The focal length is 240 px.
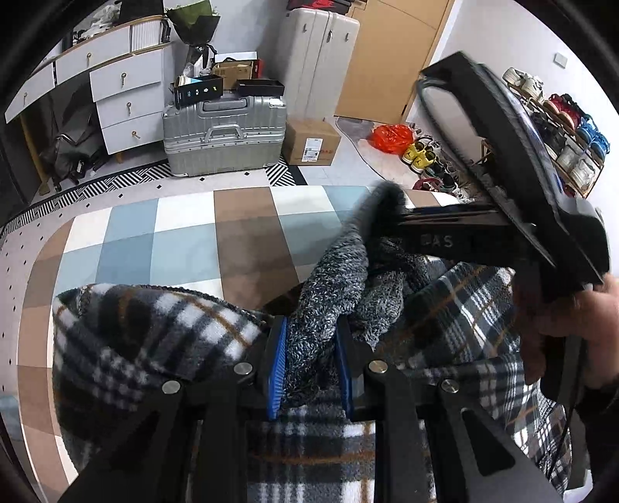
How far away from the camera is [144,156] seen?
872mm

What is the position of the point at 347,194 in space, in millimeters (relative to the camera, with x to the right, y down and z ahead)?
(41, -78, 256)

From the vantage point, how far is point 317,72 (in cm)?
83.4

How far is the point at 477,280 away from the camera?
182mm

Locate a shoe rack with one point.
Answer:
[561, 127]

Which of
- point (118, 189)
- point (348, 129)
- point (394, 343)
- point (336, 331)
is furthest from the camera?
point (348, 129)

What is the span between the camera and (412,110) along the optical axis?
1.566m

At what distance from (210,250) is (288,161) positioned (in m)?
0.954

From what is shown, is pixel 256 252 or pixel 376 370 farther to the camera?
pixel 256 252

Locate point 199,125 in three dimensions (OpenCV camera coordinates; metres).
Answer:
(-0.414, -0.516, 0.708)

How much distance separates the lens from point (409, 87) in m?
1.427

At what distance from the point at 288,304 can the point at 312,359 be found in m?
0.074

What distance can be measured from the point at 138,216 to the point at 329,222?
19.8cm

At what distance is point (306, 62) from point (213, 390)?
1177mm

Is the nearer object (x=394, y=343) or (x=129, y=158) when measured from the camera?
(x=394, y=343)

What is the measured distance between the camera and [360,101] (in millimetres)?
1496

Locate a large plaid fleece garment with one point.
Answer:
(147, 332)

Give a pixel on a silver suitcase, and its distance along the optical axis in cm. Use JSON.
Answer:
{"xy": [223, 132], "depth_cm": 77.1}

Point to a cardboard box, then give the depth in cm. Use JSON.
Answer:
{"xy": [310, 141], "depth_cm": 96.8}

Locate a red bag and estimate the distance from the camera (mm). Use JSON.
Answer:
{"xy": [390, 137], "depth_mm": 1253}

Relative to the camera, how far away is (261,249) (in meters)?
0.194

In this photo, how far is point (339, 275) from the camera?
11.9cm
